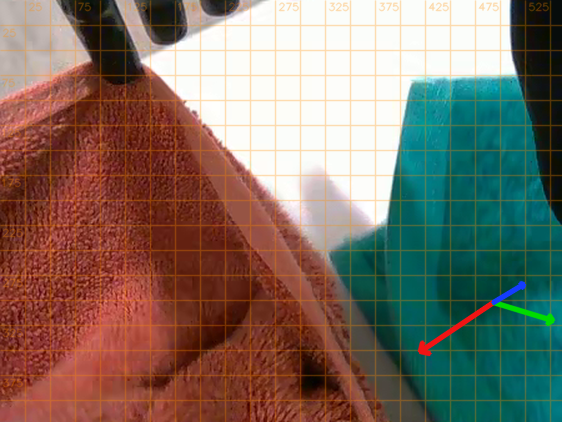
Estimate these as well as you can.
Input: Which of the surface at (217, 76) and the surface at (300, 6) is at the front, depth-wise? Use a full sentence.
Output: Between the surface at (217, 76) and the surface at (300, 6), the lens is nearest to the surface at (217, 76).
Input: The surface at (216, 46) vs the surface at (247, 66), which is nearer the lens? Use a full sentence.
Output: Of the surface at (216, 46) and the surface at (247, 66), the one in front from the camera's view is the surface at (247, 66).
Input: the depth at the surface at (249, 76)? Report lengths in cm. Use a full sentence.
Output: The estimated depth of the surface at (249, 76) from the camera is 41.6cm.
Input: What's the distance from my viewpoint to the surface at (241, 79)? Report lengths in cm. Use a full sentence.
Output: By my estimate, the surface at (241, 79) is 41.7cm from the camera.
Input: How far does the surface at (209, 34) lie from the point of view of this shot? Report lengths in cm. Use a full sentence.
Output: The distance between the camera and the surface at (209, 34) comes out to 56.0cm.
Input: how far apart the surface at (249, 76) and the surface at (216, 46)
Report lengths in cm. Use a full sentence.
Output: The surface at (249, 76) and the surface at (216, 46) are 12.3cm apart.
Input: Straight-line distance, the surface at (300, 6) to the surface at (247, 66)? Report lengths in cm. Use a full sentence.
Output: The surface at (247, 66) lies at a distance from the surface at (300, 6) of about 12.7cm.
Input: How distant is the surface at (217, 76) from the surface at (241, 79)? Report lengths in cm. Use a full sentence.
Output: Measured in 3D, the distance from the surface at (241, 79) to the surface at (217, 76) is 3.8cm.
